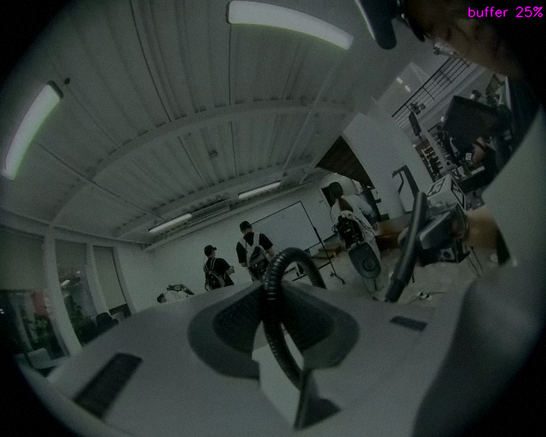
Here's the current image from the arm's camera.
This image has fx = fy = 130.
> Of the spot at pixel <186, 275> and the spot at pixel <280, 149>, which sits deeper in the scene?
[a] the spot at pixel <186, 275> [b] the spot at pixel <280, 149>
a
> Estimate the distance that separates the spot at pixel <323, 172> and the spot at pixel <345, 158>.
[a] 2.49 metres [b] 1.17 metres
b
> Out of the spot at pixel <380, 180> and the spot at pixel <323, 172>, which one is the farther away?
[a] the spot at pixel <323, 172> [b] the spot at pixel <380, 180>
a
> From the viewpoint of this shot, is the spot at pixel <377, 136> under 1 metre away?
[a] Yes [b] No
b
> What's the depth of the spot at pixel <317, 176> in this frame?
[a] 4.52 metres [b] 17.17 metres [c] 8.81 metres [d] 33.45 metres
a
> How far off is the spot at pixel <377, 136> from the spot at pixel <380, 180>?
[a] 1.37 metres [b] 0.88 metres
b
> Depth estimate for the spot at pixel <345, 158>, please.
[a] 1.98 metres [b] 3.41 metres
b
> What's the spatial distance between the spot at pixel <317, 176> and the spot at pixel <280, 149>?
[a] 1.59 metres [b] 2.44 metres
b
